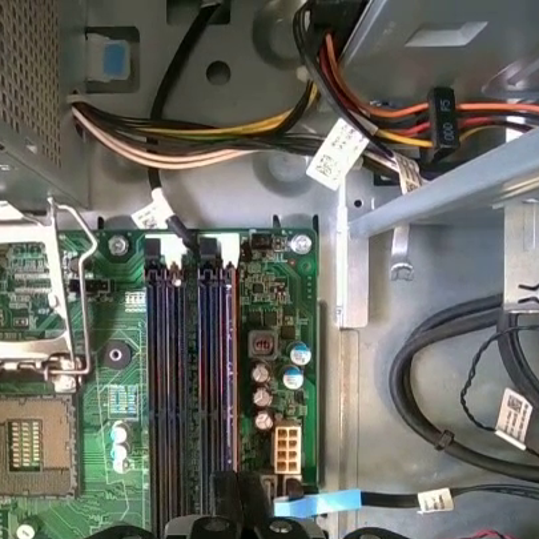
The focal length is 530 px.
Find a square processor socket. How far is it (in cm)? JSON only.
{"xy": [27, 433], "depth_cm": 21.2}
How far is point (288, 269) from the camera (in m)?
0.209
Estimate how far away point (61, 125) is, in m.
0.178
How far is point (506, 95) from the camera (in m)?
0.192
